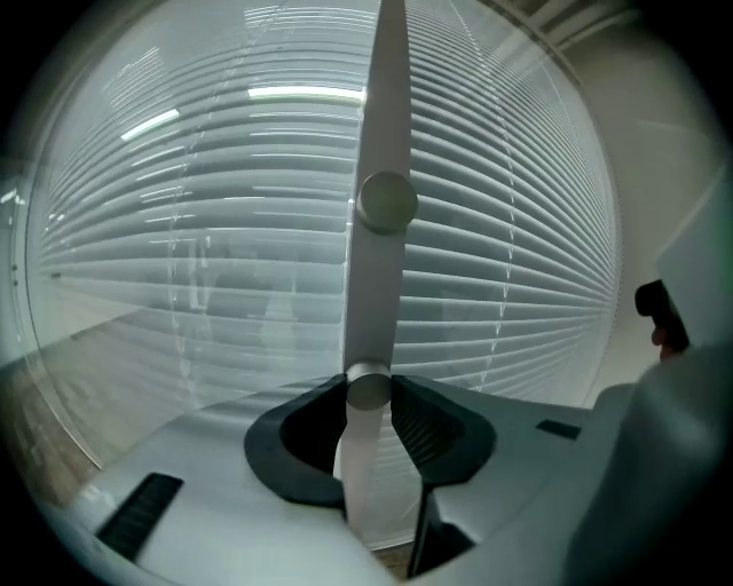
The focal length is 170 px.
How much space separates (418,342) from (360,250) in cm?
11.5

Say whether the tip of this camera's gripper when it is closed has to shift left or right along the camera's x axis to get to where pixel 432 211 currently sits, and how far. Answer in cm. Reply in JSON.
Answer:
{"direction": "right", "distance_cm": 5.2}

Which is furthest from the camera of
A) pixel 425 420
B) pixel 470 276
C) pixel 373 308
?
pixel 470 276

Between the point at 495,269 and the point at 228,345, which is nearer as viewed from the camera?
the point at 228,345

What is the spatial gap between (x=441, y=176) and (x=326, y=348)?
0.622 ft

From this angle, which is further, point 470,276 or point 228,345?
point 470,276

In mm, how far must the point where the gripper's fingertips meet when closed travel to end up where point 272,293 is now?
97

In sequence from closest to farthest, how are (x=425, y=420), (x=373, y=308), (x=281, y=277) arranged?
(x=425, y=420) → (x=373, y=308) → (x=281, y=277)

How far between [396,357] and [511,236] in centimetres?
19.7

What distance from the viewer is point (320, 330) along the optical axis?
135 mm

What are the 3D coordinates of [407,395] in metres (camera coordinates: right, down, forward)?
(0.020, 0.053, 0.080)

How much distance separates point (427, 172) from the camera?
0.137m

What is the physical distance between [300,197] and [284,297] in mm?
77

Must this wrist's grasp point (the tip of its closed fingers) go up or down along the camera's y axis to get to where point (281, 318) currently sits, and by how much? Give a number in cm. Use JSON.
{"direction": "up", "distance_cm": 3.3}

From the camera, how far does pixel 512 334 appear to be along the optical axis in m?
0.197

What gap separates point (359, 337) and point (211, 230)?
13.8 cm

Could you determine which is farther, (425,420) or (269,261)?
(269,261)

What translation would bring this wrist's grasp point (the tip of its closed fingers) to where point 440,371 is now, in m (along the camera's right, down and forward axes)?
(0.075, 0.036, 0.069)

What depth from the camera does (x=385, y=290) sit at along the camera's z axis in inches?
3.99

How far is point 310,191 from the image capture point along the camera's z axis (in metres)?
0.116

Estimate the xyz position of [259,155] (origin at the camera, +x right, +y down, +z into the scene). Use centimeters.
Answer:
(-8.4, -10.8, 10.0)

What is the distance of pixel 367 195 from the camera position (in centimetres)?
8.0

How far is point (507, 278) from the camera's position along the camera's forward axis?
0.178 metres

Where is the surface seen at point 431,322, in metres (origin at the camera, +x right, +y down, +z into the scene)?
(0.063, 0.029, 0.164)

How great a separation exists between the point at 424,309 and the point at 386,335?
7.0cm

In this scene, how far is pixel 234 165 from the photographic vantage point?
9.7 cm

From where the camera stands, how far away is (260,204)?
109mm
